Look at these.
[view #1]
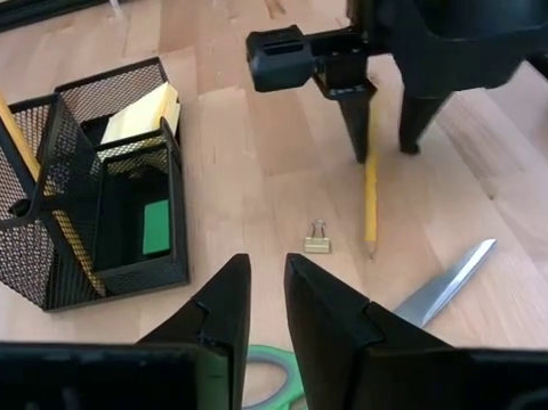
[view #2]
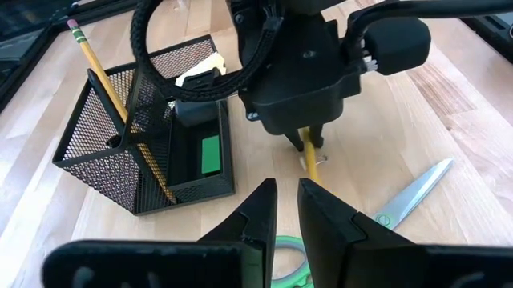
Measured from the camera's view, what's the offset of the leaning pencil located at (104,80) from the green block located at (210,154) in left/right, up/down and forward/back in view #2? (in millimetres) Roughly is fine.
86 mm left, then 66 mm up, then 40 mm back.
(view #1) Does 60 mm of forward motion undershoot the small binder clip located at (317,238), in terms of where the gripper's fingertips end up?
Yep.
